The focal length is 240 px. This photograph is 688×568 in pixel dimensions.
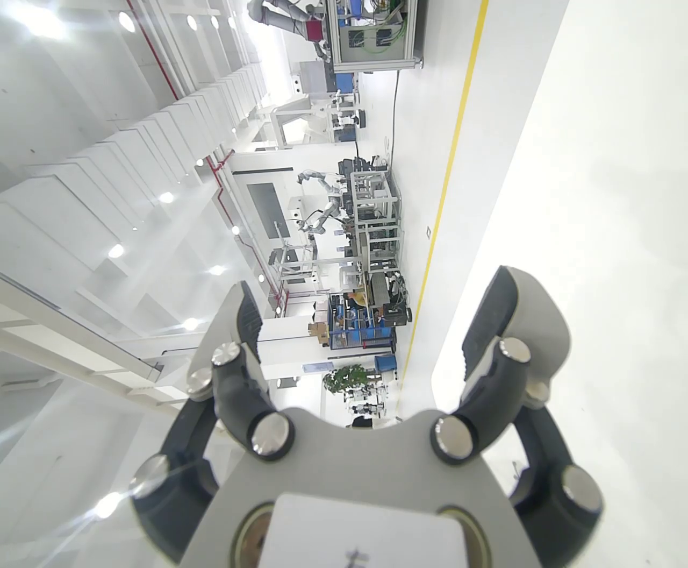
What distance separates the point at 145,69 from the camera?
3.897 metres

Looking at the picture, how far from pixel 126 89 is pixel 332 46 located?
3.621 m

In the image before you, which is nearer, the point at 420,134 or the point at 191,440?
the point at 191,440

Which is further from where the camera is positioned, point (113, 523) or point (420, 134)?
point (113, 523)

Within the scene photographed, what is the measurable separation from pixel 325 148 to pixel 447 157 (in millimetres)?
5053

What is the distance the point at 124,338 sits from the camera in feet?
13.816

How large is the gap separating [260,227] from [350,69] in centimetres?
554.2

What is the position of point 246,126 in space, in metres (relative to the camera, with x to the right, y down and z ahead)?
(-3.076, -3.642, 6.238)

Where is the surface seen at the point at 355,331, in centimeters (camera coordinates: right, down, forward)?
(-21.0, 150.2, 551.4)

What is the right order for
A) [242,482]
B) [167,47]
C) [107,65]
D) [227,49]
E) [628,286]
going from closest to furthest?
[242,482]
[628,286]
[107,65]
[167,47]
[227,49]

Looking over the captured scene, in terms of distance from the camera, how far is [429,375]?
3187 millimetres

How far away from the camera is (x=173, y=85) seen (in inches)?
167.50

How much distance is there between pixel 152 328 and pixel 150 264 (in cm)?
143.5

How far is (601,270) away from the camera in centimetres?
21.7

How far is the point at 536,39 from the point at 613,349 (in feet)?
4.862

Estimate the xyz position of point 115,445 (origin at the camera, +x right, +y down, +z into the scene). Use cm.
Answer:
(-434.3, 313.1, 414.6)

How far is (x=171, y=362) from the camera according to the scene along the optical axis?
4.966 m

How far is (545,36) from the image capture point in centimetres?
102.3

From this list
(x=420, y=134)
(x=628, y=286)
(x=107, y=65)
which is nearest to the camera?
(x=628, y=286)

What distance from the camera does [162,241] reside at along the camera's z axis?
4250mm

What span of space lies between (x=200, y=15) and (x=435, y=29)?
5.349m

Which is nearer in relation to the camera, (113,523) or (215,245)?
(113,523)

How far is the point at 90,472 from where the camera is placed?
373.9 centimetres
